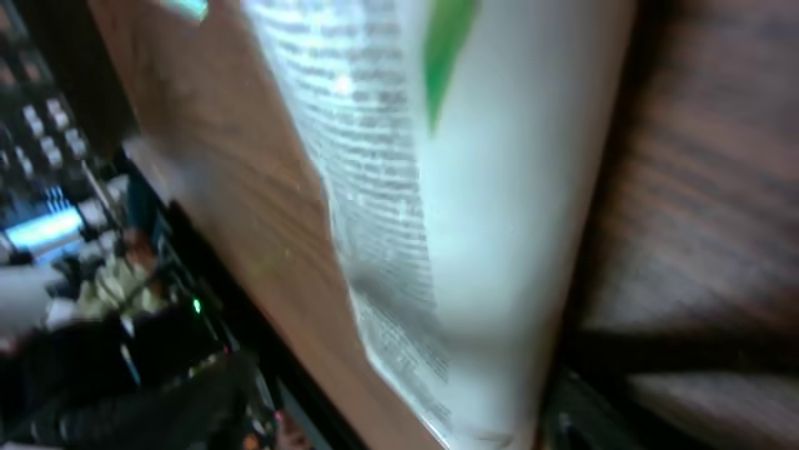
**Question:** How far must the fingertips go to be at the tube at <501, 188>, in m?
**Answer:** 0.06

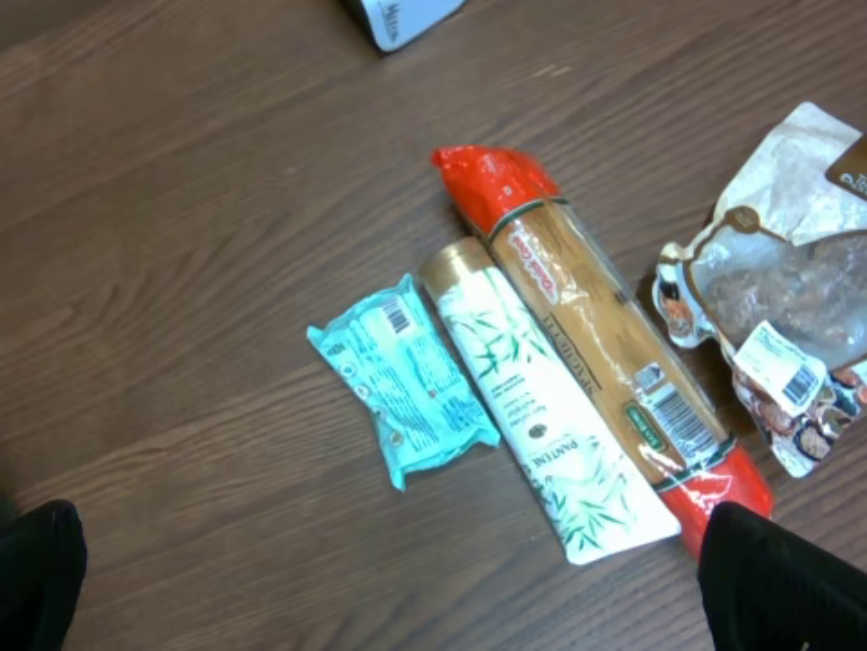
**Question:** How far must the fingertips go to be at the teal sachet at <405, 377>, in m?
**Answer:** 0.29

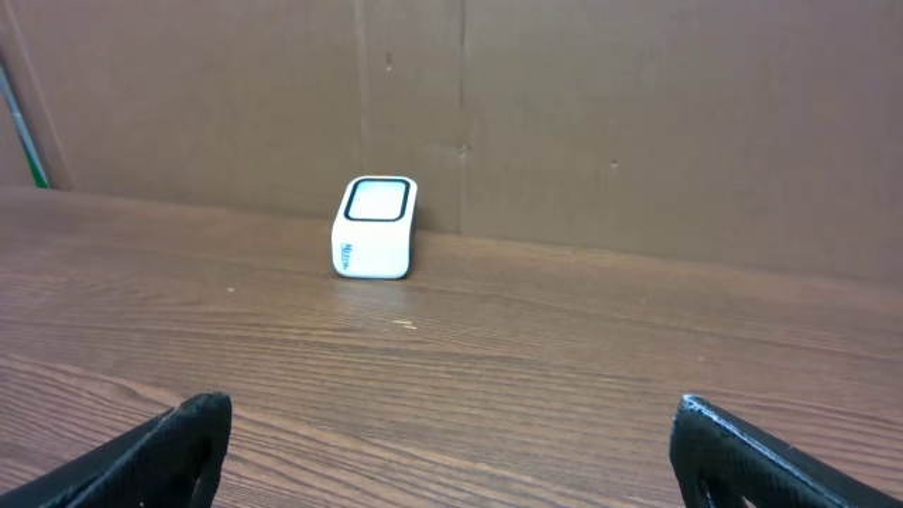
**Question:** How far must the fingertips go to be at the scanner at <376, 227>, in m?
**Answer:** 0.44

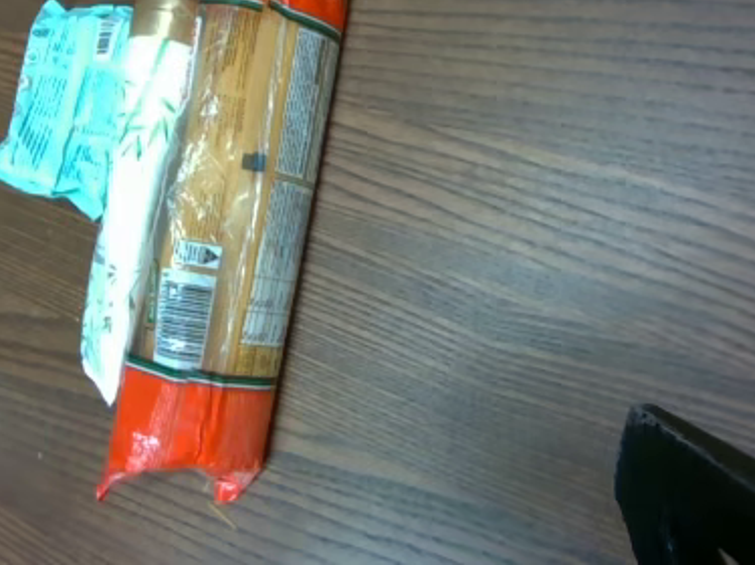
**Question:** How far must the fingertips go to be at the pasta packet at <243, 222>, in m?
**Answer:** 0.22

